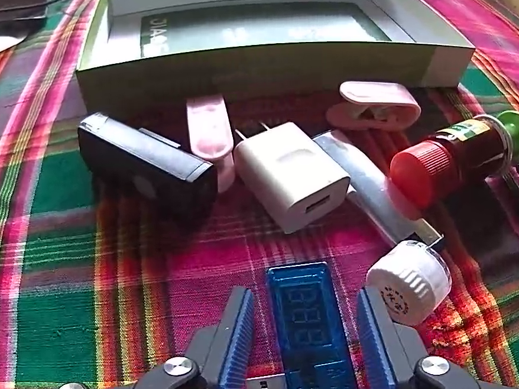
in the frame, does the red-capped bottle sit left or right of the green box at column 239, row 31?
=> right
Relative to the translucent blue USB meter, which way is the red-capped bottle in the photo: right or left?
=> right
Which is it in the photo: is the red-capped bottle to the left or to the right of the white charger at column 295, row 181?
=> right
Based on the image, is the white charger more than 2 cm across?
=> yes
Which direction in the image, down or up, should the white charger be moved toward the translucent blue USB meter?
=> down
compared to the red-capped bottle, is the green box at column 239, row 31 closer to or farther from the camera?
=> farther
Down or up in the picture: which way must the red-capped bottle go to end up at the translucent blue USB meter?
=> down
